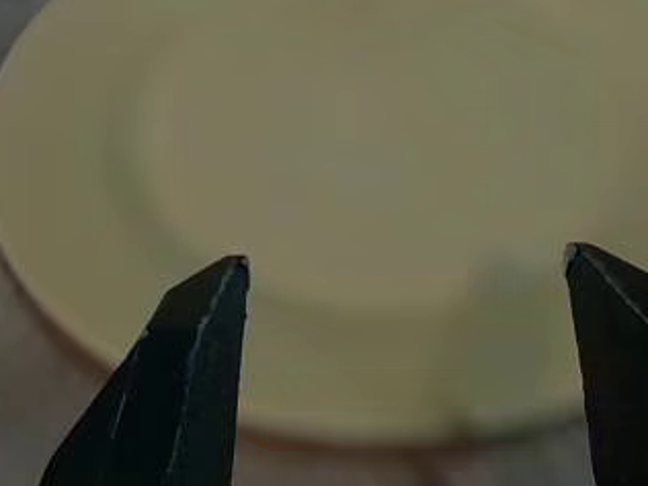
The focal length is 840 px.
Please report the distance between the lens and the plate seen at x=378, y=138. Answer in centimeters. 22.8 cm, roughly.
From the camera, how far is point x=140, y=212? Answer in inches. It's roughly 8.2 in from the lens.
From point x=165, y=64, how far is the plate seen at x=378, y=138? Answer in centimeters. Around 6.6 cm, point to point.
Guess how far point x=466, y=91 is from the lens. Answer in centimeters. Looks like 23.9 cm.
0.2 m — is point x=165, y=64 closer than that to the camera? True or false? false
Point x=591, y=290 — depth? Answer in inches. Close to 4.0 in.
